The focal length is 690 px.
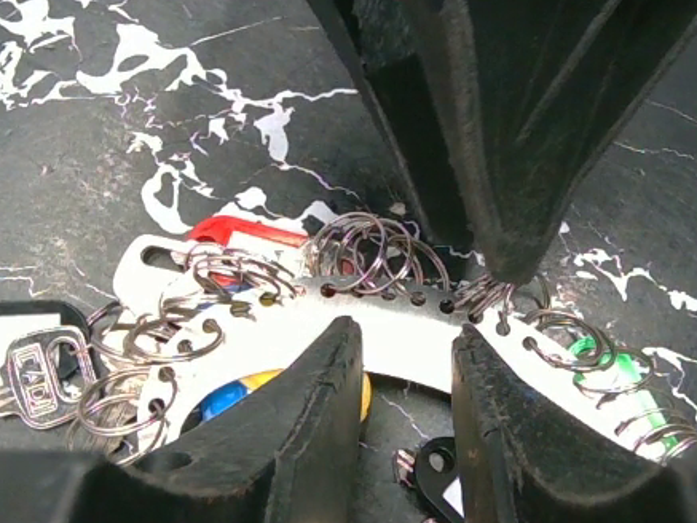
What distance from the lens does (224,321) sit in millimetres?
187

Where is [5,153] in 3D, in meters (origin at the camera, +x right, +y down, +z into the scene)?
(-0.098, -0.031, 0.208)

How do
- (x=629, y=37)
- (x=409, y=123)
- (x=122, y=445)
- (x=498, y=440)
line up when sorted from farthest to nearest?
1. (x=122, y=445)
2. (x=409, y=123)
3. (x=629, y=37)
4. (x=498, y=440)

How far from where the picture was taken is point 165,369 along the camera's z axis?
18.4cm

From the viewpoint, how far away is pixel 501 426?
8.5 cm

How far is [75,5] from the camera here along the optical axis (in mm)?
226

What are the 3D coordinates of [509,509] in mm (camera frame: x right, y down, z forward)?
(15, 23, 64)

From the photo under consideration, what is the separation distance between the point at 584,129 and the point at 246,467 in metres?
0.111

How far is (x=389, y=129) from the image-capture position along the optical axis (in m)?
0.159

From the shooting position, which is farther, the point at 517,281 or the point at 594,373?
the point at 594,373

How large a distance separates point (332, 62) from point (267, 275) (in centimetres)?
7.6

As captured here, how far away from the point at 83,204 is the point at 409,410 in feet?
0.357

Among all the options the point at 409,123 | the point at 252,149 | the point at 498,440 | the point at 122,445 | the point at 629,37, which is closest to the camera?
the point at 498,440

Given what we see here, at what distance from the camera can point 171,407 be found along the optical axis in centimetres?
18.0

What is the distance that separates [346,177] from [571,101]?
8.3cm

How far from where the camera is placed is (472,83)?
122 millimetres

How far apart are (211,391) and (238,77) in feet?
0.326

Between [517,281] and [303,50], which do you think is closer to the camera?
[517,281]

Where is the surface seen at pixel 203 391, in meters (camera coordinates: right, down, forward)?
(-0.036, 0.033, 0.180)

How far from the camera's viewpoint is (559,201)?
15.3 centimetres

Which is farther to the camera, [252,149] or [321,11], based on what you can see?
[252,149]

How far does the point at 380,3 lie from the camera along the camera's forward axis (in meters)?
0.144
